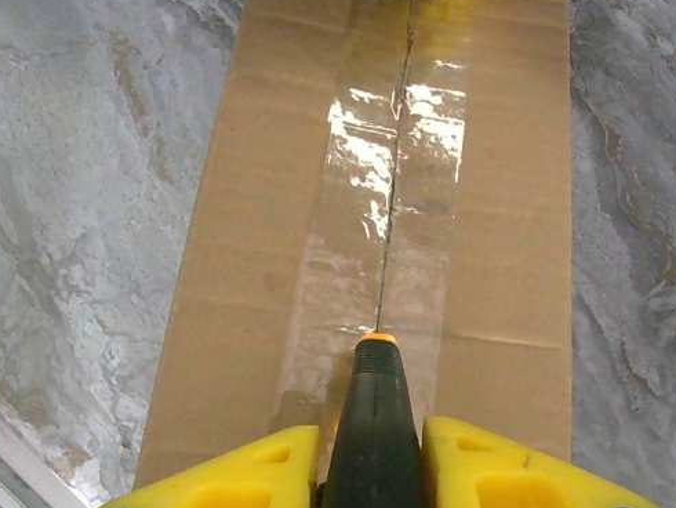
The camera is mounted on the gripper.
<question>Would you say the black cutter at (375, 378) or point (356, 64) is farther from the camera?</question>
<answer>point (356, 64)</answer>
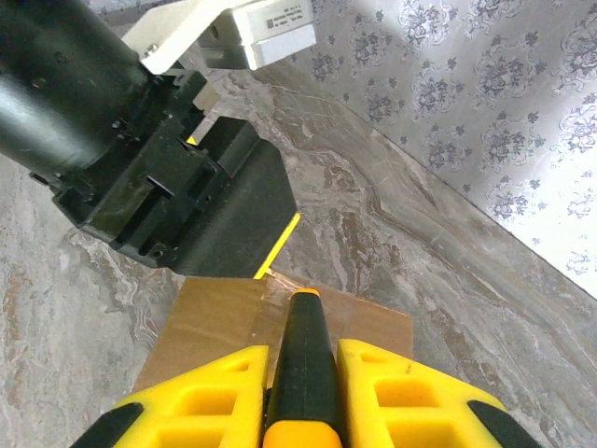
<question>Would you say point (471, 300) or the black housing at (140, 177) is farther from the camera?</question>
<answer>point (471, 300)</answer>
